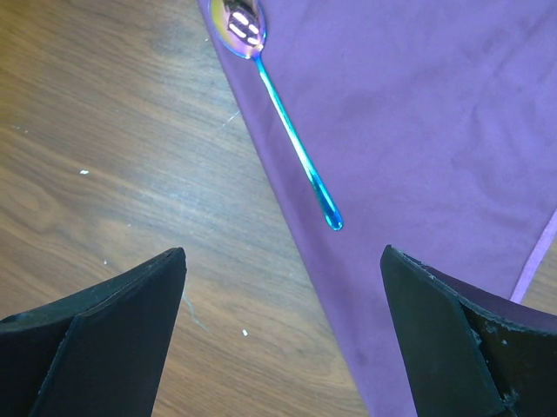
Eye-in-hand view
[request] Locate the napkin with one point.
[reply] (x=418, y=130)
